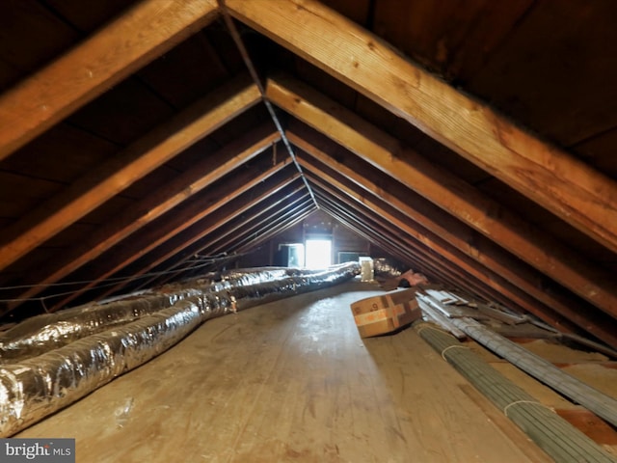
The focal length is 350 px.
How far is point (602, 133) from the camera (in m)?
1.847
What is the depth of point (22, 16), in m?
1.872
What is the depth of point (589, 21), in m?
1.559
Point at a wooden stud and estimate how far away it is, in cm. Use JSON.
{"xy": [151, 209], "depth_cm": 368.5}
